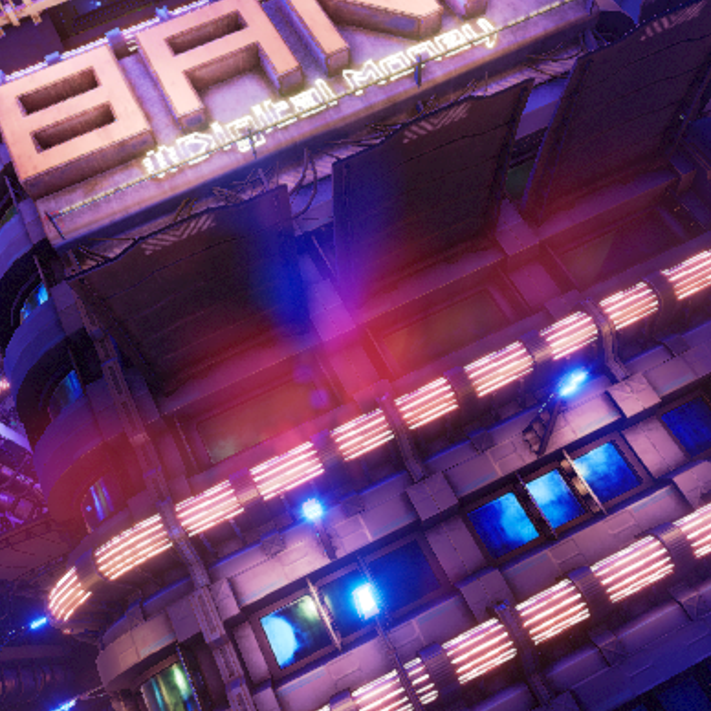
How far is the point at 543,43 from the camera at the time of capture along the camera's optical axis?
1708cm

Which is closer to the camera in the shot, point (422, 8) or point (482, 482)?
point (482, 482)

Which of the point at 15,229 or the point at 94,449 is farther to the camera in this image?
the point at 15,229

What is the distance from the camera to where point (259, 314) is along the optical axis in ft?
43.9

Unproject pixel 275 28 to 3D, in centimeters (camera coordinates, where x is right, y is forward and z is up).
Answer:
(-213, 1619, 834)

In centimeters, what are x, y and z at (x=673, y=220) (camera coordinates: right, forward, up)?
(807, 1607, 332)

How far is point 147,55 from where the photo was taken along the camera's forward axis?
1586cm

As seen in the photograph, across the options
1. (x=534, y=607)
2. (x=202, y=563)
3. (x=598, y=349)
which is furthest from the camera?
(x=598, y=349)

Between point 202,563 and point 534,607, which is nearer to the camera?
point 534,607

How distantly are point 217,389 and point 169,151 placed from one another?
20.8ft

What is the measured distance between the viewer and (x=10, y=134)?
48.3 ft

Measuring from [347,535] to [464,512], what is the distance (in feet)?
8.79

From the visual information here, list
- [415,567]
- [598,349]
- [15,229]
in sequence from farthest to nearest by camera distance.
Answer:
[15,229], [598,349], [415,567]

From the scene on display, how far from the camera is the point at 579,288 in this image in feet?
48.3

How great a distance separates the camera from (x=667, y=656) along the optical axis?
10.9m

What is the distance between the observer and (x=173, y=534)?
11.1 metres

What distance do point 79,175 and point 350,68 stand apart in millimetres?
7507

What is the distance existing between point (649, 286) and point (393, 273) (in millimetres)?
5649

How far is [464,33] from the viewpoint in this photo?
1688 cm

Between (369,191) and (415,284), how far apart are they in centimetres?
337

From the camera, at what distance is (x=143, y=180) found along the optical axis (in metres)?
14.2

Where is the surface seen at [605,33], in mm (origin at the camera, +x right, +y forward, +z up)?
(7464, 19536, 9541)

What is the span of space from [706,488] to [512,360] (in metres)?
4.68
